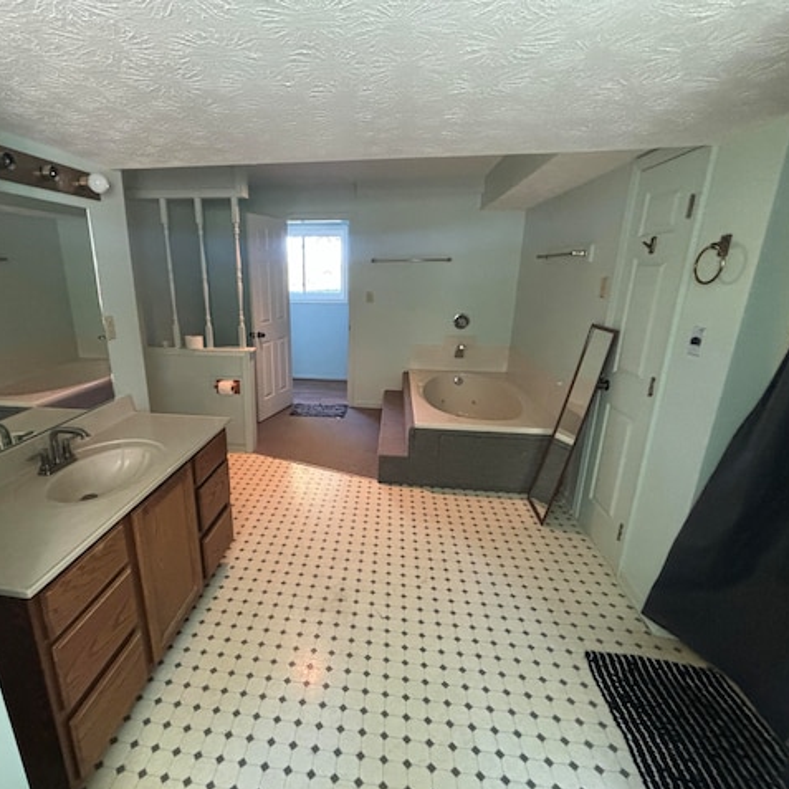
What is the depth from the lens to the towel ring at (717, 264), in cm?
147.6
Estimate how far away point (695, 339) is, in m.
1.602
